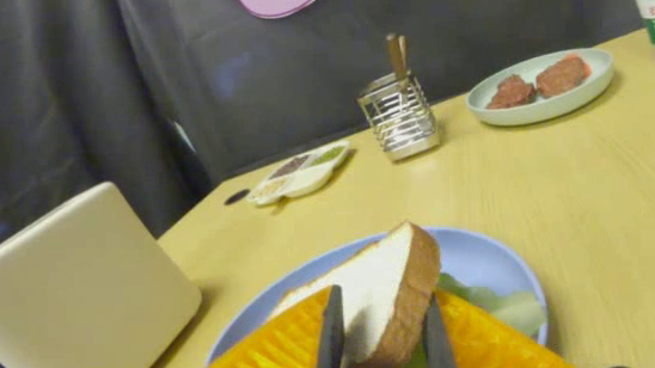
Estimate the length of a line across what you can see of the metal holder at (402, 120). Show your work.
Actual size: about 8.3 cm
Opposite edges: (372, 129), (427, 102)
Apparent size = sqrt((427 - 372)^2 + (129 - 102)^2) = 61 px
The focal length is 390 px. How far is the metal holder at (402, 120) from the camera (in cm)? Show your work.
Depth = focal length * actual size / apparent size = 390 * 8.3 / 61 = 53.1 cm
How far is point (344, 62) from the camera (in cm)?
88.1
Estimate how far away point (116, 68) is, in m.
0.856
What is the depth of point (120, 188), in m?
0.789
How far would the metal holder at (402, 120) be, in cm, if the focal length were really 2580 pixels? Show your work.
Depth = focal length * actual size / apparent size = 2580 * 8.3 / 61 = 351.0 cm
